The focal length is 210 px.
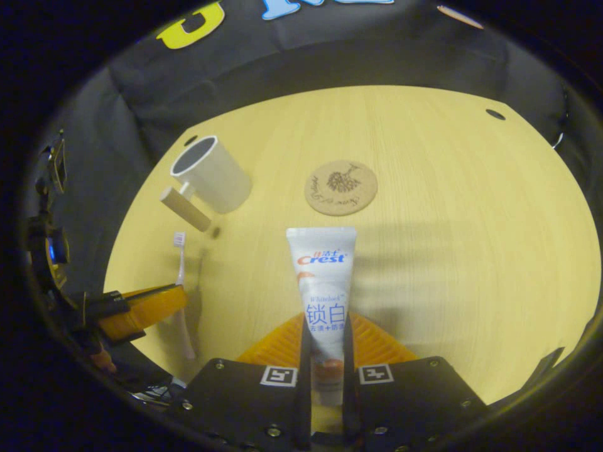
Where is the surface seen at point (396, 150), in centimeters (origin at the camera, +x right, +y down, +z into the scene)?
(13.0, -12.2, 24.6)

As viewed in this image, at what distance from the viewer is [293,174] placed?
0.905 feet

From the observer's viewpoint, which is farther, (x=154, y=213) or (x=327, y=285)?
(x=154, y=213)

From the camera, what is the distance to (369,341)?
93mm

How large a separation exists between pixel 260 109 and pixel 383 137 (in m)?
0.367

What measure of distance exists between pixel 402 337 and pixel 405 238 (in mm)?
110

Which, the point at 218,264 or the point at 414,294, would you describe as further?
the point at 218,264

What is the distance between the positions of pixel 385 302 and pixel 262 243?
152mm

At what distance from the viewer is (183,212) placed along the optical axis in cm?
19.7

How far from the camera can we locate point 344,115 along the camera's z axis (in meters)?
0.327

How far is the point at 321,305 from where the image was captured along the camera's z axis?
0.113 m

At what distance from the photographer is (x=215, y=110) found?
0.524 m

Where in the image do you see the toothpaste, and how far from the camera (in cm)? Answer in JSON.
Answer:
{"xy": [322, 282], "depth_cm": 11.2}

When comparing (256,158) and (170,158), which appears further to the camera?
(170,158)

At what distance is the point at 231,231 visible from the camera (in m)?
0.259

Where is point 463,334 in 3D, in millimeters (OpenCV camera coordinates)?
(144, 113, 113)

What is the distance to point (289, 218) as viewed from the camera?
23.8 centimetres

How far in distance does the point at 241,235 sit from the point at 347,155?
0.190 meters
